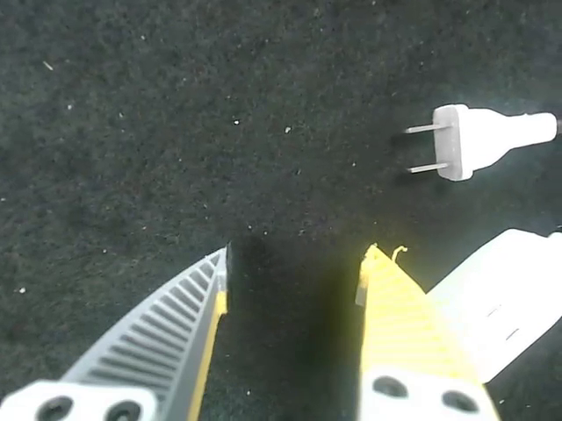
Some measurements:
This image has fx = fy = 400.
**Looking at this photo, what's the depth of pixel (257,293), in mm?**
about 139 mm

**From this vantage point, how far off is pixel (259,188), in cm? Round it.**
about 13 cm

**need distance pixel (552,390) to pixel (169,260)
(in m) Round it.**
about 0.16 m

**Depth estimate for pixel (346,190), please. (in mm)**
about 136 mm

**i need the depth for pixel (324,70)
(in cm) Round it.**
about 13 cm

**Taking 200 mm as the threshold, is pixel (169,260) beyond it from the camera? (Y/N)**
N

